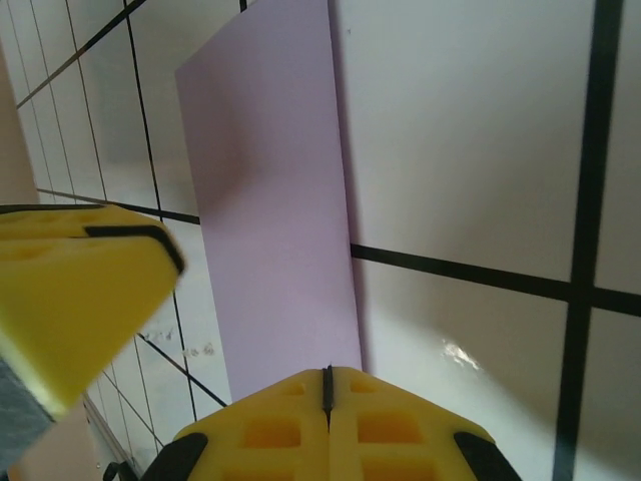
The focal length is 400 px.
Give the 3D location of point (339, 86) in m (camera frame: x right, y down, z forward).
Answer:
(0.005, -0.042, 0.105)

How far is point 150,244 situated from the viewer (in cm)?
9.6

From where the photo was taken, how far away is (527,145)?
75mm

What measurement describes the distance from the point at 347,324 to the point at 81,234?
79 millimetres

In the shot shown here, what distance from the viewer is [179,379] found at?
0.256m

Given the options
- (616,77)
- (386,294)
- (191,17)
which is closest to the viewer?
(616,77)

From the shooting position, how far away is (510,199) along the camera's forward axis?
79 mm

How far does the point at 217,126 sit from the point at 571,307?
0.430ft

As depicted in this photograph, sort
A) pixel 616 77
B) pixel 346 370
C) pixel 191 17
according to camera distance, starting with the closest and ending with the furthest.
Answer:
1. pixel 616 77
2. pixel 346 370
3. pixel 191 17

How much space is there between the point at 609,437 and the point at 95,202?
33.9 centimetres

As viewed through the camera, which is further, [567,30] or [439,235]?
[439,235]

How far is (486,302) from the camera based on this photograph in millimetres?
88

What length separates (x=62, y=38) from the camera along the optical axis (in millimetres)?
281

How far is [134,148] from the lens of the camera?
224 mm

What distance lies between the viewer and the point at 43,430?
8.5 cm

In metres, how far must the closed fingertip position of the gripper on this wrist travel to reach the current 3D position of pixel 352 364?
0.035

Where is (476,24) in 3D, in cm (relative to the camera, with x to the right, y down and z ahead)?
(3.1, -4.3, 7.7)

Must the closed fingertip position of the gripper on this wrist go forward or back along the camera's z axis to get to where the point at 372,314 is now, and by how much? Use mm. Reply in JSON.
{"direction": "forward", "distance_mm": 22}

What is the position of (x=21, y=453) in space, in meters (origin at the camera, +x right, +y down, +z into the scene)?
(-0.066, 0.046, 0.086)

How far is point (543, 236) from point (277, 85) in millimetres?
88

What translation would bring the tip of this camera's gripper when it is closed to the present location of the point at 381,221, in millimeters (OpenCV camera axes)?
(14, -40, 12)

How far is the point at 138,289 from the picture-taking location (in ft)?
0.307

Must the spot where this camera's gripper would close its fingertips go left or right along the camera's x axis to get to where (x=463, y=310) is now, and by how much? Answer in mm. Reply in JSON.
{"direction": "right", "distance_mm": 32}

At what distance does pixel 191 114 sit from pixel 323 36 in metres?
0.083

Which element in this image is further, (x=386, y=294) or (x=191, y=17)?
(x=191, y=17)

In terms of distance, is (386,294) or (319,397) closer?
(319,397)

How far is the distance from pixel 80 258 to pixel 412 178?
7.7 cm
